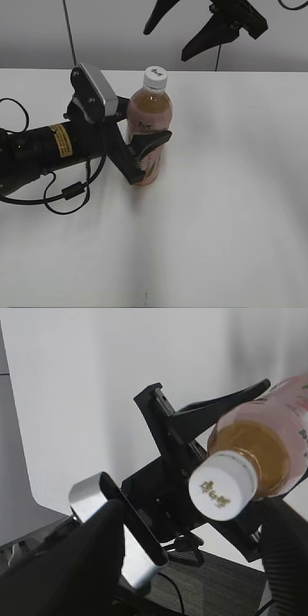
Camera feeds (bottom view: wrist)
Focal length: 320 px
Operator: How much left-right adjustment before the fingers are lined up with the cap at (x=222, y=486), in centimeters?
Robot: Right: 1.2 cm
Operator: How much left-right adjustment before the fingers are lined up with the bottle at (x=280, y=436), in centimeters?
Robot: Right: 4.3 cm
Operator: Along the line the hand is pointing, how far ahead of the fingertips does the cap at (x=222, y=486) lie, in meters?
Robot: 0.011 m
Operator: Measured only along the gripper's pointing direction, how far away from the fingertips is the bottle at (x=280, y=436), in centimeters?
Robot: 4.4 cm
